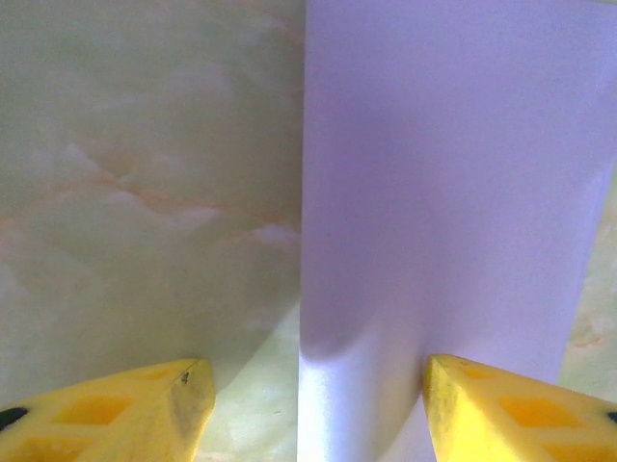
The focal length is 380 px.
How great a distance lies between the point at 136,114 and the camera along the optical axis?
7.2cm

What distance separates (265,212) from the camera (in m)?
0.084

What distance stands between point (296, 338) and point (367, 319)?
0.018 m

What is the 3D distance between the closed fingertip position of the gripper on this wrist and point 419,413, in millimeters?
38

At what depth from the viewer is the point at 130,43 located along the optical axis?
69mm

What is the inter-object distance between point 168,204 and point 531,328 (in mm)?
106

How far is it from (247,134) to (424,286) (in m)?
0.056

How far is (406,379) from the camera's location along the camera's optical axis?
0.100 meters

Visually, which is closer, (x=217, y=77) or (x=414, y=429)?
(x=217, y=77)

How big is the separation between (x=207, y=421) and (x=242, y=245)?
0.153 feet

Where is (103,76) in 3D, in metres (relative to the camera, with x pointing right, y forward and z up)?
(-0.038, 0.069, 0.028)

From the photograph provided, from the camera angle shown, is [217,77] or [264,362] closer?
[217,77]

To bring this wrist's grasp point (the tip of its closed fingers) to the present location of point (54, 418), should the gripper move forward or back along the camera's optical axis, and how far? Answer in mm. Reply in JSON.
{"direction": "back", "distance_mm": 33}

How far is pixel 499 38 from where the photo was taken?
8.4 cm

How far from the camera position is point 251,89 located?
76 millimetres

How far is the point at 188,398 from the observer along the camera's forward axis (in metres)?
0.083

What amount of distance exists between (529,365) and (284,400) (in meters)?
0.075

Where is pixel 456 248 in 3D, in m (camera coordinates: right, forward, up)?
(0.037, 0.095, -0.005)

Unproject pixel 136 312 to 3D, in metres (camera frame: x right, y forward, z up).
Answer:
(-0.038, 0.083, -0.018)

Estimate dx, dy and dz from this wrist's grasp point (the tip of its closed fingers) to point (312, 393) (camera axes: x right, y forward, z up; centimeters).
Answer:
(0.0, 0.3, -1.3)

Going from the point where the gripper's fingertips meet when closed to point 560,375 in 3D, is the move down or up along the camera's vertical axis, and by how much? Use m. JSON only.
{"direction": "down", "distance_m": 0.018}

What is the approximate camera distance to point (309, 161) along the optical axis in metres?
0.082

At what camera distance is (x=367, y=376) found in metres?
0.096

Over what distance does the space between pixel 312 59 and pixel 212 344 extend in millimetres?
67
